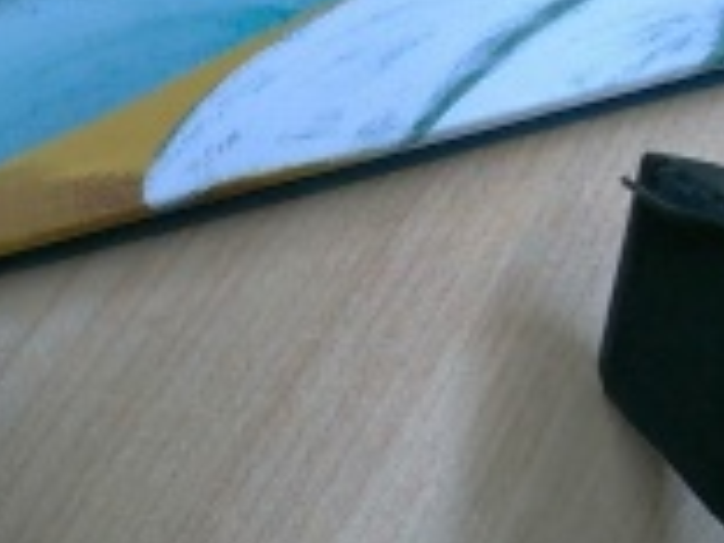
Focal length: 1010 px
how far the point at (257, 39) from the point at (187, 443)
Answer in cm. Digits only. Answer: 4.6
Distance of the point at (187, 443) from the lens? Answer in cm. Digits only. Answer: 9.7
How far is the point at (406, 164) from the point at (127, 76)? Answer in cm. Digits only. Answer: 3.2
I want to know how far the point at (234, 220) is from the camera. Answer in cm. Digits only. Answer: 10.7
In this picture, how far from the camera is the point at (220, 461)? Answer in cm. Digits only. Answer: 9.7
